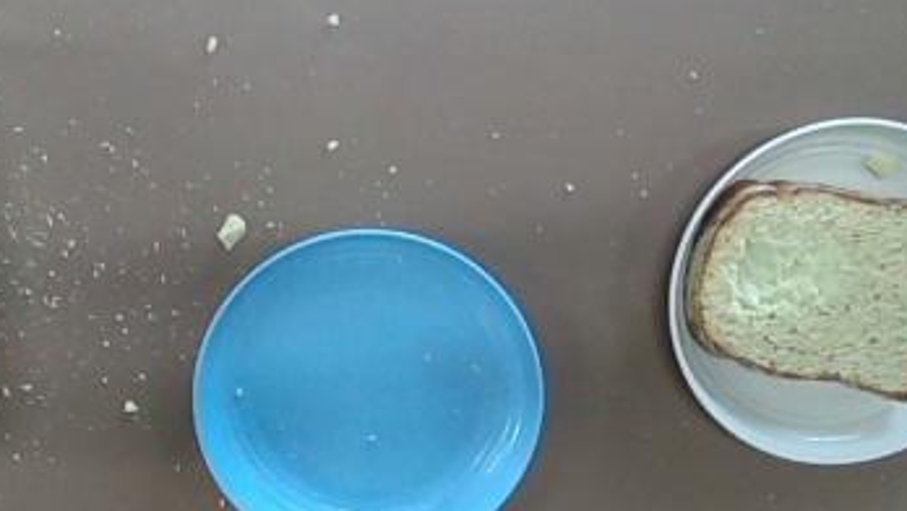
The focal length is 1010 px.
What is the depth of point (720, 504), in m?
0.602
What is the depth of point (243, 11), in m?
0.558
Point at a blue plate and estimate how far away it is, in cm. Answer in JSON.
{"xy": [366, 397], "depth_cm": 58.8}
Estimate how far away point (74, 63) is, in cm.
56.3
